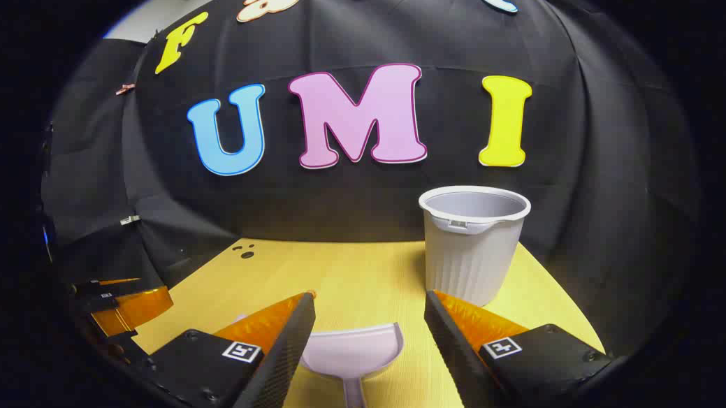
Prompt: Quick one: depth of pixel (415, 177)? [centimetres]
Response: Roughly 65.6 cm.

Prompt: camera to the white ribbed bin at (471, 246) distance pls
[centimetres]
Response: Roughly 33.6 cm.

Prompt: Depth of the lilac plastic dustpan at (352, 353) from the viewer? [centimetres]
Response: Roughly 32.2 cm.

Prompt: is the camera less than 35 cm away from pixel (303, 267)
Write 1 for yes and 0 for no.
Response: 0

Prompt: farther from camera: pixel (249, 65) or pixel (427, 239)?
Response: Pixel (249, 65).

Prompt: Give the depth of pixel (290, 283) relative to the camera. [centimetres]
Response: Roughly 56.5 cm.

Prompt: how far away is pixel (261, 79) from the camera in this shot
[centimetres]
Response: Roughly 54.8 cm.

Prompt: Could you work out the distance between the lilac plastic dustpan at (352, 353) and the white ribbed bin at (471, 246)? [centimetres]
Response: Roughly 30.4 cm.

